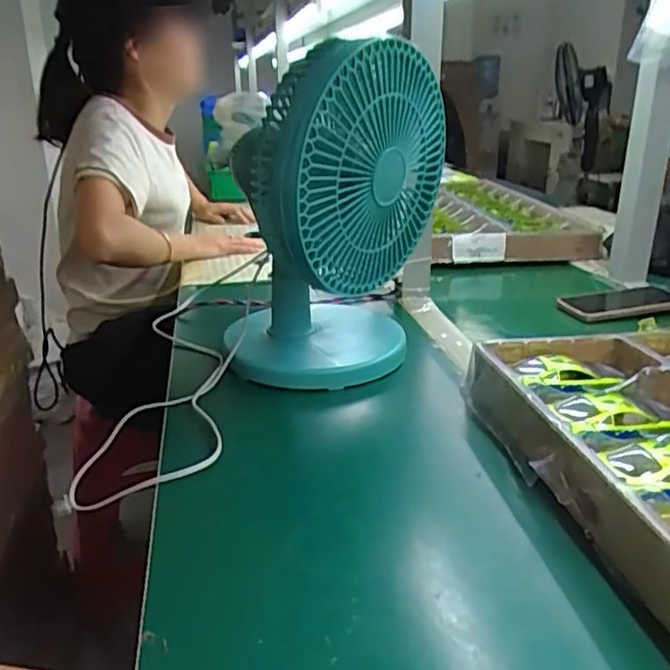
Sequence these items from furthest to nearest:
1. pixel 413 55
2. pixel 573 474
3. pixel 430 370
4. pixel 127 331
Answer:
pixel 127 331, pixel 430 370, pixel 413 55, pixel 573 474

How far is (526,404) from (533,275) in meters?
0.602

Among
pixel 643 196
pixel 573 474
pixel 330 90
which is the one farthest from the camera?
pixel 643 196

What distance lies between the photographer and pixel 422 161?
0.623 metres

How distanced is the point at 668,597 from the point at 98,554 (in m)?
1.568

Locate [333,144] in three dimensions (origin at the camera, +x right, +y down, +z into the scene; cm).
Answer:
(-0.1, -15.1, 50.4)

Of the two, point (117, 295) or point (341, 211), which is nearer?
point (341, 211)

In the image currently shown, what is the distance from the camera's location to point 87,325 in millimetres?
1217

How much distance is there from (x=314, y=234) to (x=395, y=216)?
4.39 inches

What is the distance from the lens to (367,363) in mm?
645

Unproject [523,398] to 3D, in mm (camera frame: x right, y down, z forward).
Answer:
(148, 50, 499)

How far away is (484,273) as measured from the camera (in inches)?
41.75

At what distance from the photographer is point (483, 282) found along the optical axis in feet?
3.494

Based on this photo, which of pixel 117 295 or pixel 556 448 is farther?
pixel 117 295

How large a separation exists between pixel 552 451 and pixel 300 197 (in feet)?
0.890

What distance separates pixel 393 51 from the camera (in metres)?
0.523

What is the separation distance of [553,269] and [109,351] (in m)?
0.774

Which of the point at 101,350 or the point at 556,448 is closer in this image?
the point at 556,448

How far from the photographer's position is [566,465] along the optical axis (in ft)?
1.440

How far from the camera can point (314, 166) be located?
0.503m

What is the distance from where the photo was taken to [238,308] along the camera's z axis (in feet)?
2.791

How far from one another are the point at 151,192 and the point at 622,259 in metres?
0.840

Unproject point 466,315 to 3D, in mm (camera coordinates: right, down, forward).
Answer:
(226, -34, 1096)
